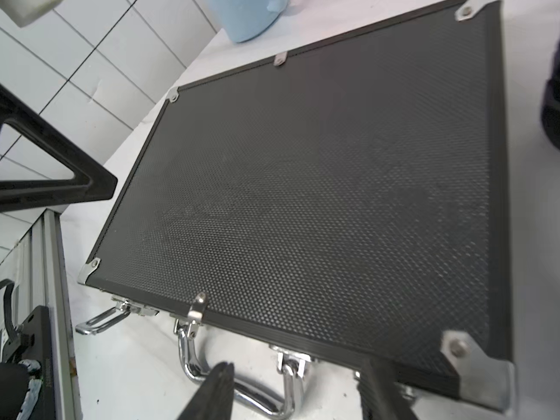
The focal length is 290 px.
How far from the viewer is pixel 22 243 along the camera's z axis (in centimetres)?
50.5

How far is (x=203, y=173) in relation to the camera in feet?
0.757

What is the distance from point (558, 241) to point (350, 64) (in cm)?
15.7

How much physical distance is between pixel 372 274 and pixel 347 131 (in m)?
0.083

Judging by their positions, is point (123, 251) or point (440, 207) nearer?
point (440, 207)

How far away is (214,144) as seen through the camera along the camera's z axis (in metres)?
0.242

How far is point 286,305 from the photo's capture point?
0.140 meters

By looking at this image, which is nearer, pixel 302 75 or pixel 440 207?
pixel 440 207

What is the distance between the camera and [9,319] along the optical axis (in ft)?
1.253

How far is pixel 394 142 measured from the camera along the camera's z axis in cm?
14.9

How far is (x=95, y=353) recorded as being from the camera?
11.76 inches

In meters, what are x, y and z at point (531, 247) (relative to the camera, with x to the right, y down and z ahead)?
(0.139, 0.019, 0.151)

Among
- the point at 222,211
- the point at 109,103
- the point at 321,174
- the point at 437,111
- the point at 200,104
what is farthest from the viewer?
the point at 109,103

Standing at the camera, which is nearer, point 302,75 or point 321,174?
point 321,174

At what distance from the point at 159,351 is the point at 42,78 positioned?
0.445 meters

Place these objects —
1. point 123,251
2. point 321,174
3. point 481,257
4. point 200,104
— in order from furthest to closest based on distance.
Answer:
point 200,104 > point 123,251 > point 321,174 > point 481,257

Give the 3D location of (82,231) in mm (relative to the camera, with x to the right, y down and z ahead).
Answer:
(-283, 30, 437)

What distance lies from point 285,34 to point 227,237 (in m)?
0.328

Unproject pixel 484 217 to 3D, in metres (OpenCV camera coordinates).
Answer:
(0.083, 0.003, 0.111)

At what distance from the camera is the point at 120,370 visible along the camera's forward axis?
271 millimetres

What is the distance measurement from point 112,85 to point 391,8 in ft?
1.470

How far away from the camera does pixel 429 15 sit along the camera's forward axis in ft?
0.571

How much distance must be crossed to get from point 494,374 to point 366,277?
0.175ft
